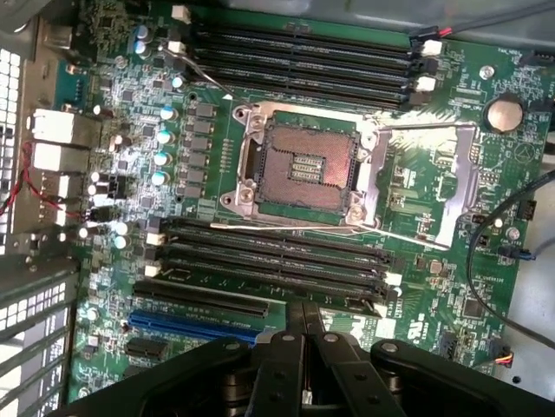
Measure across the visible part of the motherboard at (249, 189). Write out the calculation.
Real size ≈ 29.1 cm
Edges: (88, 199), (538, 172)
Apparent size = √((538 − 88)² + (199 − 172)²) = 451 px
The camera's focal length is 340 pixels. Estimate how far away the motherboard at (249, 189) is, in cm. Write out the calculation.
Distance = focal length × real size ÷ apparent size = 340 × 29.1 ÷ 451 = 21.9 cm
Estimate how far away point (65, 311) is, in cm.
22.7
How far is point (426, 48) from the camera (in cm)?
19.3
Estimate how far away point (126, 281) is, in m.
0.233
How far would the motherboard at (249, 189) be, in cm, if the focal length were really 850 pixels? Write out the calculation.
Distance = focal length × real size ÷ apparent size = 850 × 29.1 ÷ 451 = 54.8 cm
